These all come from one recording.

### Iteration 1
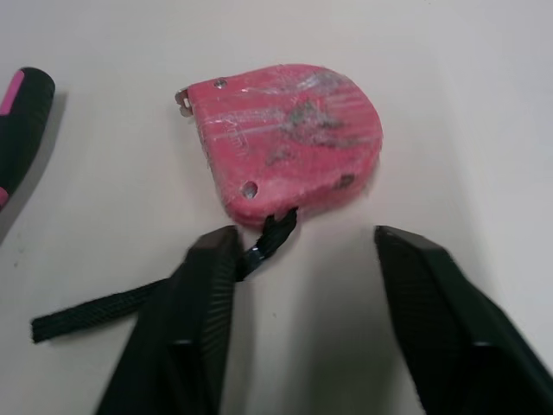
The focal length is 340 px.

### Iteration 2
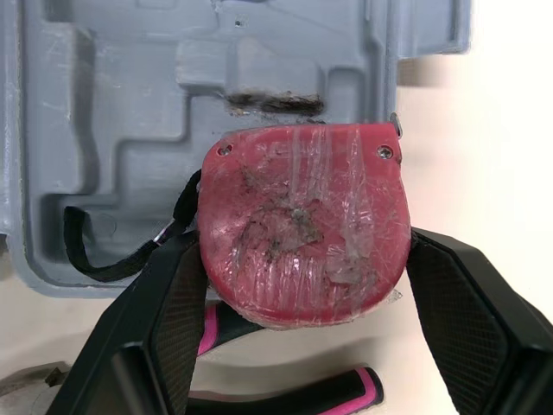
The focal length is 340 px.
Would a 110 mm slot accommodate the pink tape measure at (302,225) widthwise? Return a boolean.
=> true
